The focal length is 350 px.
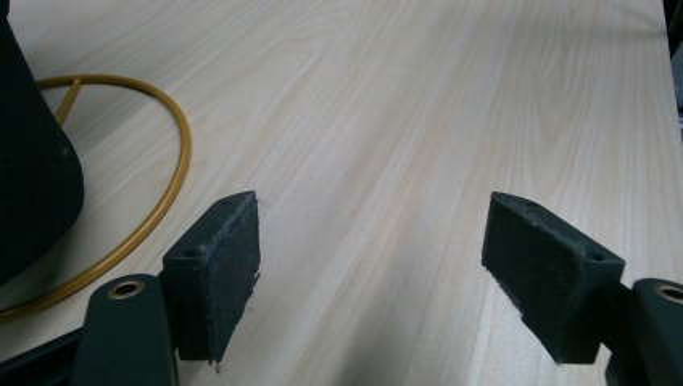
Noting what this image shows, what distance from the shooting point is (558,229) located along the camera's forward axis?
0.077m

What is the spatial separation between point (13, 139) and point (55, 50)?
17.8 cm

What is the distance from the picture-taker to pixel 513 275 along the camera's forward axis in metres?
0.088

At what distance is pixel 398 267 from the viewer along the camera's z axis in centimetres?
15.5

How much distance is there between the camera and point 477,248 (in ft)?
0.526

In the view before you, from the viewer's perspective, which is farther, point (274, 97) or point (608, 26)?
point (608, 26)

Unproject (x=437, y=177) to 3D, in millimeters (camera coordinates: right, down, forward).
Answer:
(50, -8, 184)

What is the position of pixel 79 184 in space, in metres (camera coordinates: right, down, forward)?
(-0.118, -0.004, 0.157)

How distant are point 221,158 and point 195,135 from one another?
0.99 inches

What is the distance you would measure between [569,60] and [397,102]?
0.443 feet

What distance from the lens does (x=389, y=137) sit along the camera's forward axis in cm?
20.0

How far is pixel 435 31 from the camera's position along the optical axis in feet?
0.870

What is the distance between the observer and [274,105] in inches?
8.46

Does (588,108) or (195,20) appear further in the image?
(195,20)

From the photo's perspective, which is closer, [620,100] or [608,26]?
[620,100]

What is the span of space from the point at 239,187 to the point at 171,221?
0.117ft

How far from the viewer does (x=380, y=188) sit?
0.589 ft

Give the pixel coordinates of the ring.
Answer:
(165, 185)
